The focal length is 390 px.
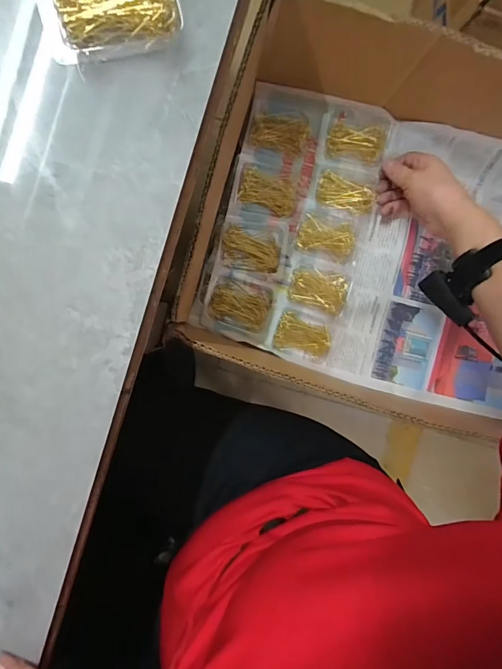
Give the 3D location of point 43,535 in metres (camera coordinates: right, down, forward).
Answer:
(-0.145, 0.141, 0.275)

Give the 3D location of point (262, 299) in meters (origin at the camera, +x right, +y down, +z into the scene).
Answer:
(0.015, -0.045, 0.509)

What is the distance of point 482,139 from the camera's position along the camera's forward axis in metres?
0.49

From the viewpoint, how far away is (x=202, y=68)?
0.27 metres

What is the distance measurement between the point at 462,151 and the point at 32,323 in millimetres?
540

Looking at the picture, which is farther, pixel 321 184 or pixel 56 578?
pixel 321 184

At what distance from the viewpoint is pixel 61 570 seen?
277mm

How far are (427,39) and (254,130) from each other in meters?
0.21

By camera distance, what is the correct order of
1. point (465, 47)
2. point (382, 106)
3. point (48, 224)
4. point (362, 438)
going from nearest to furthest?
point (48, 224) < point (465, 47) < point (382, 106) < point (362, 438)

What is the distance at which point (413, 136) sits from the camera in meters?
0.52

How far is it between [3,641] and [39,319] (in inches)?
9.07

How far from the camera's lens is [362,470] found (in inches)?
18.97

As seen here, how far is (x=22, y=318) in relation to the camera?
268 millimetres

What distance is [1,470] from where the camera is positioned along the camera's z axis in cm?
27.3

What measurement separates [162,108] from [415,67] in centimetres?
29.9

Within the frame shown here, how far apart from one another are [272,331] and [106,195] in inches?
11.49

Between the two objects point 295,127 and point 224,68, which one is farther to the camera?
point 295,127

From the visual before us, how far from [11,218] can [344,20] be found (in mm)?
343

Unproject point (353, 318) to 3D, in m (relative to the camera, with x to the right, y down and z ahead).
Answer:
(0.137, -0.022, 0.530)

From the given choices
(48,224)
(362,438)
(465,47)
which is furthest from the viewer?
(362,438)

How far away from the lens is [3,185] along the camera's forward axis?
10.30 inches

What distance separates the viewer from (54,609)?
0.919ft

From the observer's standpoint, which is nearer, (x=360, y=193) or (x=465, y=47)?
(x=465, y=47)
